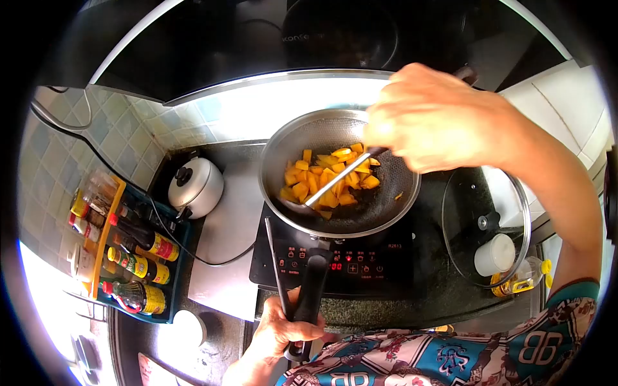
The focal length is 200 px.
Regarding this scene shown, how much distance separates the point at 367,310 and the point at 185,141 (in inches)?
33.80

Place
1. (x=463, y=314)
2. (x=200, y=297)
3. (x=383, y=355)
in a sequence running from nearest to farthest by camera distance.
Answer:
(x=383, y=355) < (x=463, y=314) < (x=200, y=297)

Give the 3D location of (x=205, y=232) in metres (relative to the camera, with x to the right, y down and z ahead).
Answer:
(-0.374, 0.123, 0.566)

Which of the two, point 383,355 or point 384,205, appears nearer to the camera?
point 383,355

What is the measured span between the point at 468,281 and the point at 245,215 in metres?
0.725

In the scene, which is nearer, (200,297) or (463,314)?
(463,314)

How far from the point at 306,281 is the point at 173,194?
1.871ft

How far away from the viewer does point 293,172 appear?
0.432 m

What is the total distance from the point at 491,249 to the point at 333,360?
479mm

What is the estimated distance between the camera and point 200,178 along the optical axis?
1.792 ft

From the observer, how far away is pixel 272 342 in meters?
0.176

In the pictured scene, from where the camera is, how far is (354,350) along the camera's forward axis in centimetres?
23.9

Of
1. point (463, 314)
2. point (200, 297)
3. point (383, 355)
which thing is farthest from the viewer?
point (200, 297)

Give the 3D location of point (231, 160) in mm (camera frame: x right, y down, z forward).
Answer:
(-326, -127, 681)

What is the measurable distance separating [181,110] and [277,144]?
43.0cm

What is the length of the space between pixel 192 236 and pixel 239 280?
0.768 feet

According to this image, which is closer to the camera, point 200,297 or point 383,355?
point 383,355

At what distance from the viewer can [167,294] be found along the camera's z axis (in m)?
0.440

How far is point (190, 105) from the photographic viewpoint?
1.625ft

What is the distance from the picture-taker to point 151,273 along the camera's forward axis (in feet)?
1.318

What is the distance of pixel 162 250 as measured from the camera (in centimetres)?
45.0

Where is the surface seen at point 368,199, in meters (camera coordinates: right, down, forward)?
(0.105, 0.011, 0.410)

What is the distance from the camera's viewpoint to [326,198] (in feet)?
1.296
